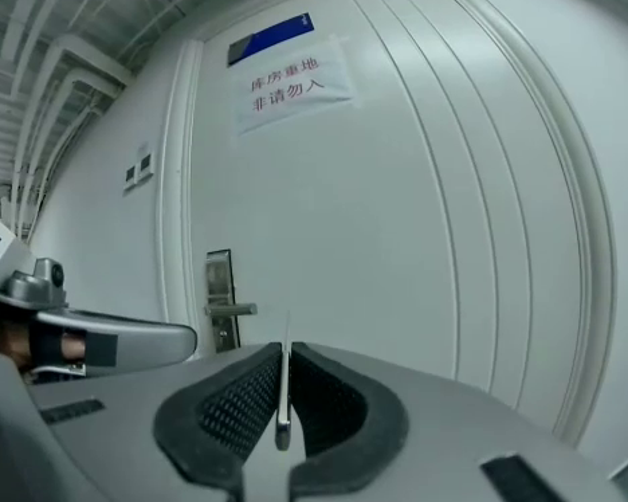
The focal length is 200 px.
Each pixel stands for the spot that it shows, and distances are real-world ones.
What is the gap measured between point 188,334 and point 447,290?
37.5cm

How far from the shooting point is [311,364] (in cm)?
8.9

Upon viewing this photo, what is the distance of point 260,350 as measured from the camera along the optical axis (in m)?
0.096

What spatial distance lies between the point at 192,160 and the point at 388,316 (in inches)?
24.15

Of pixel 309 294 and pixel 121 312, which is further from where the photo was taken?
pixel 121 312

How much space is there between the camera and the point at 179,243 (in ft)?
1.525

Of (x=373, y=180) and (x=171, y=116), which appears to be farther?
(x=171, y=116)

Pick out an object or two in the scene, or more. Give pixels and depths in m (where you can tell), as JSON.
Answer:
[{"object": "thin silver metal key", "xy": [283, 395]}, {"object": "white door", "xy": [424, 180], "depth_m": 0.335}]

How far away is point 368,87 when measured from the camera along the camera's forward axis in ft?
1.180

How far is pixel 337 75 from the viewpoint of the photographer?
376mm

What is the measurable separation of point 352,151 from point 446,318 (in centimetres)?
35.1

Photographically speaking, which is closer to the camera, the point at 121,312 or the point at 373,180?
the point at 373,180

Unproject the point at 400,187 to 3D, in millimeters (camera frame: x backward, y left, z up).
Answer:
(-346, -157, 113)

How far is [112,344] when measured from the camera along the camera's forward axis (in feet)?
0.242

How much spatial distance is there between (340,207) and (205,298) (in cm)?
37.7

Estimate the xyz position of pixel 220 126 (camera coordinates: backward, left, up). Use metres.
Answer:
(-0.455, 0.245, 0.336)

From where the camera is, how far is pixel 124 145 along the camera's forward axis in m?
0.608

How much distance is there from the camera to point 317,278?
0.380m
